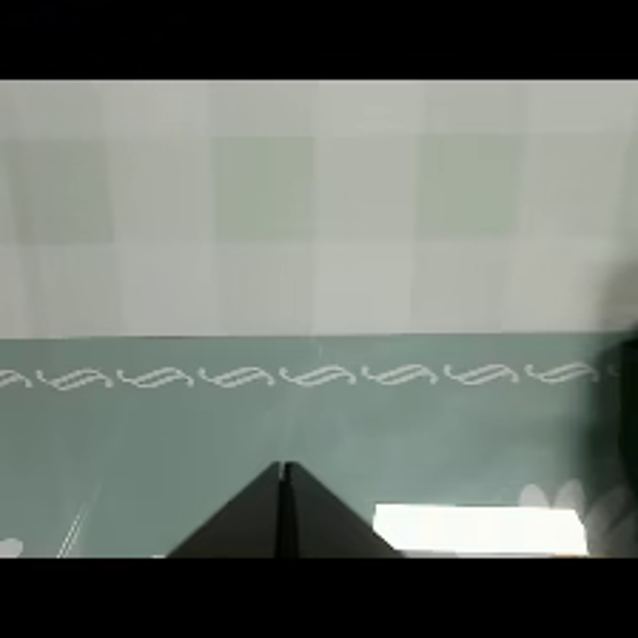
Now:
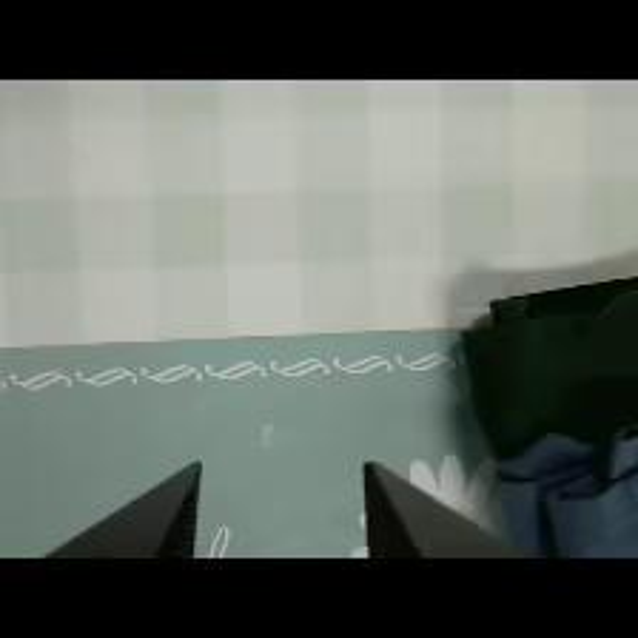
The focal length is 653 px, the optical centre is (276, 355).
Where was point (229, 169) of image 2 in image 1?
[324, 106]
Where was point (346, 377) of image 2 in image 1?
[457, 387]
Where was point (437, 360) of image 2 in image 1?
[577, 371]
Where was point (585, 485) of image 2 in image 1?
out of view
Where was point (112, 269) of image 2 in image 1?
[159, 243]
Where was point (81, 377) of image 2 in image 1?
[123, 377]
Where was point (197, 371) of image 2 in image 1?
[269, 375]
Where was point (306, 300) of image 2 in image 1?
[416, 292]
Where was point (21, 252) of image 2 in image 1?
[36, 218]
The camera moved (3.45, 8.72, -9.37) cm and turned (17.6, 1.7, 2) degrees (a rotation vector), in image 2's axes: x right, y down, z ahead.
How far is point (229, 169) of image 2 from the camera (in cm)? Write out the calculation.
Match in image 1: (324, 106)
Lens distortion: small
Corrected for the turn = (324, 106) rotated by (-17.6, -1.7, -2) degrees = (297, 317)
Disparity in y = 317 - 169 = 148 px
Pixels from centre = 317 - 355 = -38 px
Depth = (focal length × move down - pixels from centre × move ahead) / disparity = (653 × 8.72 - (-38) × (-9.37)) / 148 = (5694.16 - 356.06) / 148 = 5338.1 / 148 = 36.1 cm
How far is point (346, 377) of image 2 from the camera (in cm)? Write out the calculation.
Match in image 1: (457, 387)
Lens distortion: small
Corrected for the turn = (457, 387) rotated by (-17.6, -1.7, -2) degrees = (452, 590)
Disparity in y = 590 - 377 = 213 px
Pixels from centre = 590 - 355 = 235 px
Depth = (focal length × move down - pixels from centre × move ahead) / disparity = (653 × 8.72 - 235 × (-9.37)) / 213 = (5694.16 - (-2201.95)) / 213 = 7896.11 / 213 = 37.1 cm
